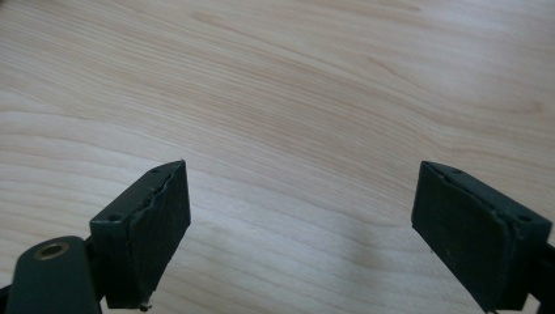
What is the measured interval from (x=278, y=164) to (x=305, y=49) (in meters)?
0.080

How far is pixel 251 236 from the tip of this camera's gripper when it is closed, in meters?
0.036

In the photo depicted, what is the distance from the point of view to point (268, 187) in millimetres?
133

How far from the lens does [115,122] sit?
14.8cm

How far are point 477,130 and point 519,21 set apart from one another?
0.102 meters

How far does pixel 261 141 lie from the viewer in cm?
14.4

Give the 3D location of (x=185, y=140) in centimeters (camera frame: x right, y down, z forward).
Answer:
(-4.6, -0.8, 14.4)

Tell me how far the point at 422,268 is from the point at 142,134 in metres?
0.145

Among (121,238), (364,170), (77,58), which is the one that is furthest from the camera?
(77,58)

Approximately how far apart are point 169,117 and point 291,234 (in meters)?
0.087

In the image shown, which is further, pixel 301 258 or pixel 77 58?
pixel 77 58

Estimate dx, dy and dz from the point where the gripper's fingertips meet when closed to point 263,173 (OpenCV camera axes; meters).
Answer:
(-0.015, 0.001, 0.024)

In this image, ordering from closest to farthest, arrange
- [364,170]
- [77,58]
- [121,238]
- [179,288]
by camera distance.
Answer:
1. [121,238]
2. [179,288]
3. [364,170]
4. [77,58]

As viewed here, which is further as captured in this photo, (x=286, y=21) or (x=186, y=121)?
(x=286, y=21)

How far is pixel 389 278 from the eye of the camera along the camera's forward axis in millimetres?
117

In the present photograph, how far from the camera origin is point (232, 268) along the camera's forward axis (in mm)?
118

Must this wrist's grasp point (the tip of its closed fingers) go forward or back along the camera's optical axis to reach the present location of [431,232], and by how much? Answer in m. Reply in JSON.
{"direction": "back", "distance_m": 0.026}

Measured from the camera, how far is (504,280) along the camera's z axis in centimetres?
6.3

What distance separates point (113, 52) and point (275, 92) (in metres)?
0.102

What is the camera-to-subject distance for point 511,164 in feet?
0.465

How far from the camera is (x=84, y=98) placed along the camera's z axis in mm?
154

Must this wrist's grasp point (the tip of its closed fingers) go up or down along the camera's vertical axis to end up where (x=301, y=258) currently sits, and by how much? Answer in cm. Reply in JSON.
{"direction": "down", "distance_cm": 3.6}

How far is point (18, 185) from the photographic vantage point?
0.132 metres

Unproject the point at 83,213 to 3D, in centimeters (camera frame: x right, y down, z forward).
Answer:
(-8.7, 2.6, 12.6)

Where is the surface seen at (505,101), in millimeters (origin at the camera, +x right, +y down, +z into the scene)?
(129, -31, 159)

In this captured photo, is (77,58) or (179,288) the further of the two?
(77,58)

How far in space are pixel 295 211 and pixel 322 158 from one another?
0.098 ft
